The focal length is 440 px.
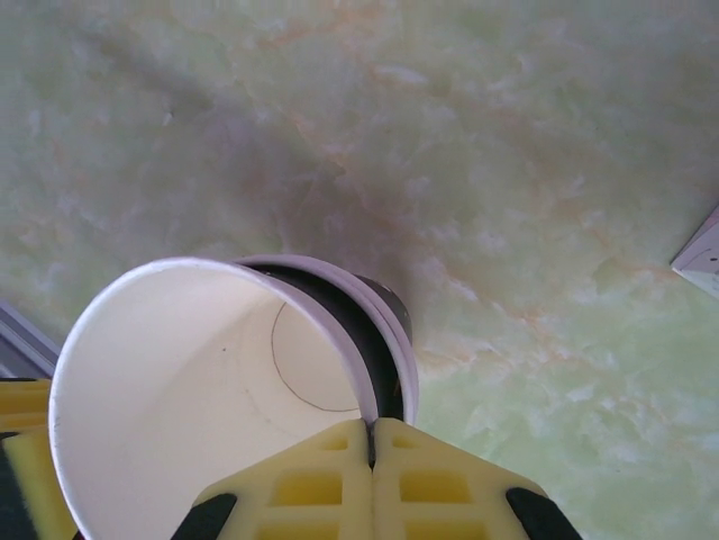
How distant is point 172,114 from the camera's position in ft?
0.89

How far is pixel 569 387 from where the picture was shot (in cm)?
23.5

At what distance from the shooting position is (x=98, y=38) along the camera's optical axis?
0.28m

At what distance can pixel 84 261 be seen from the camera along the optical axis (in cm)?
29.1

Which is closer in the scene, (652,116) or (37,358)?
(652,116)

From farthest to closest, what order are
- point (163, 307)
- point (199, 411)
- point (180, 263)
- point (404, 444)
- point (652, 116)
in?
point (652, 116) > point (199, 411) > point (163, 307) > point (180, 263) > point (404, 444)

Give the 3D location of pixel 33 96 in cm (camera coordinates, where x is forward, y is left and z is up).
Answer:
(29.0, 22.1, 11.7)

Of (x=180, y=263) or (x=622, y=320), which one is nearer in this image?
(x=180, y=263)

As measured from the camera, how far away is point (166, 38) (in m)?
0.27

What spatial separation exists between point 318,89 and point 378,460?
0.744 ft

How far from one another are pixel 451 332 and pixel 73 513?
0.18 m

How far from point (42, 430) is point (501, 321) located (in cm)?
20.5

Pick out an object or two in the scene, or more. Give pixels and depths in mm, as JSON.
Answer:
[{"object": "worktop", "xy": [506, 135], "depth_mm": 233}, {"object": "top cup", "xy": [192, 384], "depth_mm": 153}]

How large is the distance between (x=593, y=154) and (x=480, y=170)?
0.189 ft

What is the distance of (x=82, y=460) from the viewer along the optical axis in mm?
115

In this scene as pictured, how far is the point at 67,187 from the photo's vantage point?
29.0 cm

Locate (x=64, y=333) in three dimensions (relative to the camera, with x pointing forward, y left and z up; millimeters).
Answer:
(298, 205, -43)

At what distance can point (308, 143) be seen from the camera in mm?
255
